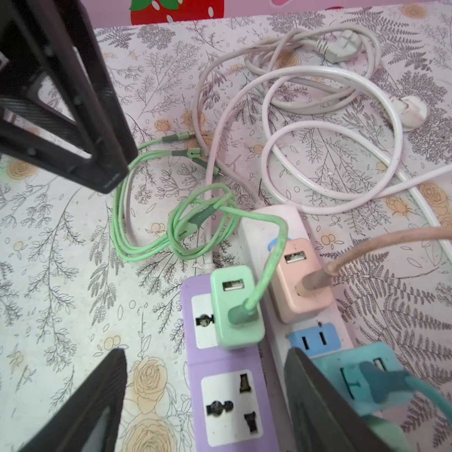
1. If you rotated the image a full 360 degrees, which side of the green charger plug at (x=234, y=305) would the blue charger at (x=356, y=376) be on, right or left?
right
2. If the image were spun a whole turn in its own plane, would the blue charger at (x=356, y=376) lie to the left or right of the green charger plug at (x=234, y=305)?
right
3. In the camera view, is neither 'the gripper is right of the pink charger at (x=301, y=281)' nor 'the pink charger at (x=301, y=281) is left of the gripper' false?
no
